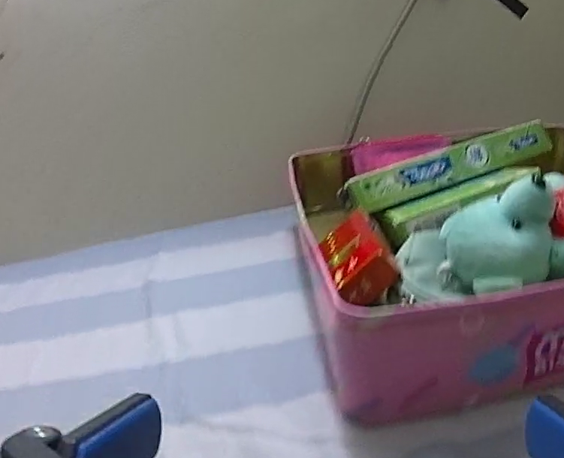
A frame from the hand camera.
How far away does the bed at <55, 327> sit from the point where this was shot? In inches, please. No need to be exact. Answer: 16
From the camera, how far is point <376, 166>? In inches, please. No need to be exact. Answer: 18
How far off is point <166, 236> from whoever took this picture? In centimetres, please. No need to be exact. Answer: 55
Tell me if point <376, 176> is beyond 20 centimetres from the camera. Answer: Yes
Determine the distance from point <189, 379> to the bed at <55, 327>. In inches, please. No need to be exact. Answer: 6
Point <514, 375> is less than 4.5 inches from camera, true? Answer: No
